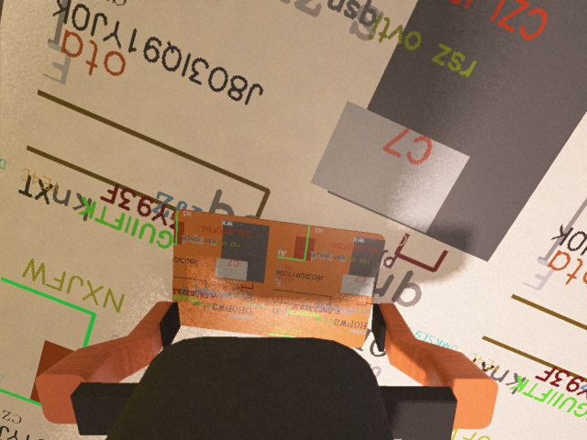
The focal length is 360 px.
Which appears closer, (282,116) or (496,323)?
(282,116)

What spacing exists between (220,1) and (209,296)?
113 millimetres

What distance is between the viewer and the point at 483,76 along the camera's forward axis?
12.5cm

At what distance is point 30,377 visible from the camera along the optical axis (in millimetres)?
172

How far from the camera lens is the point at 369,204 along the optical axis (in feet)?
0.460

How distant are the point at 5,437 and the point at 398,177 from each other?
23.4 cm

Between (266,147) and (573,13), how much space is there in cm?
11.2

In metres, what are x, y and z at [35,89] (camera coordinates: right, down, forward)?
(-0.096, -0.049, 0.133)

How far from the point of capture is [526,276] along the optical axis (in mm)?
146

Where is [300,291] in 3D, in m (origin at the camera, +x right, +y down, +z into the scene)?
(0.003, 0.031, 0.152)

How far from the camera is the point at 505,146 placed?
13.2 cm

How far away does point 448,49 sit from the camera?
0.123 metres

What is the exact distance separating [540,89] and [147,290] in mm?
172

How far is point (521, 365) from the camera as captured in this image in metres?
0.159

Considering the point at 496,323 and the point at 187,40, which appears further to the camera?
the point at 496,323

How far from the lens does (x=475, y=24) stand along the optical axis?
12.0 cm

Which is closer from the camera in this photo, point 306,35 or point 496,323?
point 306,35

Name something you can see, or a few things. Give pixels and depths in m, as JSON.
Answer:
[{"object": "card", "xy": [274, 277], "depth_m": 0.150}]
